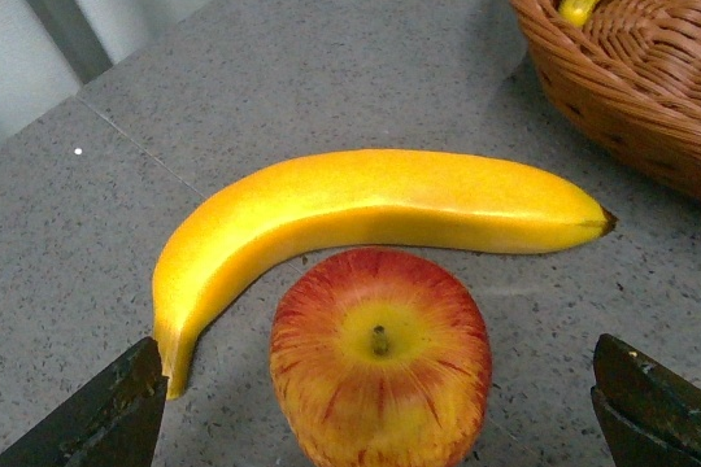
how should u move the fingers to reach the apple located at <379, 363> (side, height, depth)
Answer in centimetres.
Estimate: 0.7cm right, 3.1cm down and 2.6cm forward.
